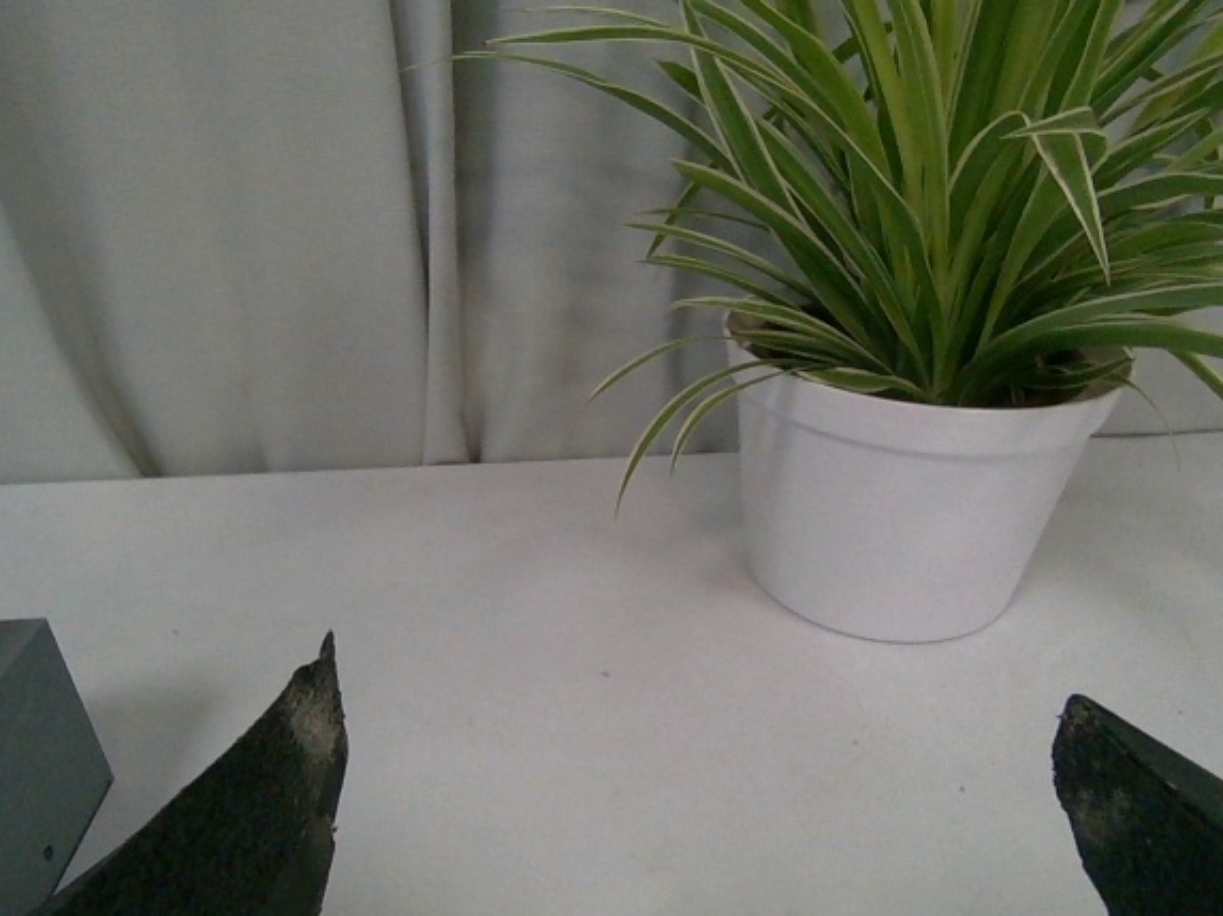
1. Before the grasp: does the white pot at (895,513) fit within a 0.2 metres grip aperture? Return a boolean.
true
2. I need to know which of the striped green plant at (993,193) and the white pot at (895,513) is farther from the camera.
white pot
